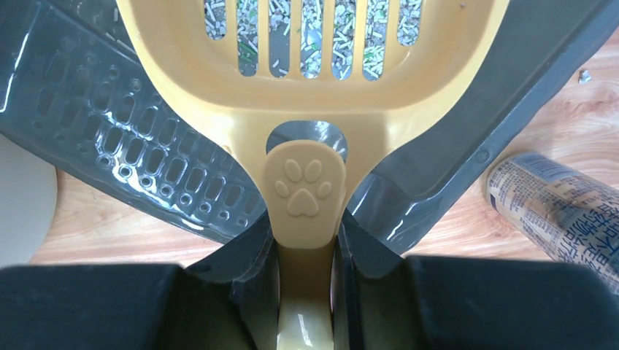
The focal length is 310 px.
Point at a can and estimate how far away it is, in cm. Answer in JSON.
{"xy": [555, 211], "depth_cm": 17.9}
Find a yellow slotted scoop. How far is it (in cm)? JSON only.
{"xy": [306, 95], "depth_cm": 9.8}
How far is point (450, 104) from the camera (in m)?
0.090
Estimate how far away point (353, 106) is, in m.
0.094
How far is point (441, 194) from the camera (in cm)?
15.6
